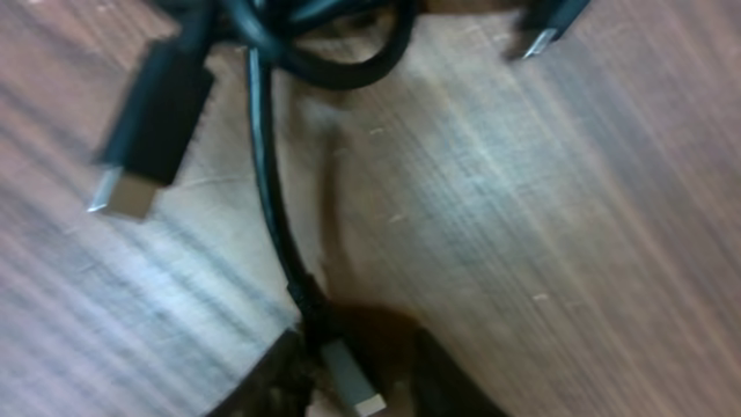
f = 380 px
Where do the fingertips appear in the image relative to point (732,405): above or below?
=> above
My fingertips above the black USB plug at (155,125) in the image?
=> no
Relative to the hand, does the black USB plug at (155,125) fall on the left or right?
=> left
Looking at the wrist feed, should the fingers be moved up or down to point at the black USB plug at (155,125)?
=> up
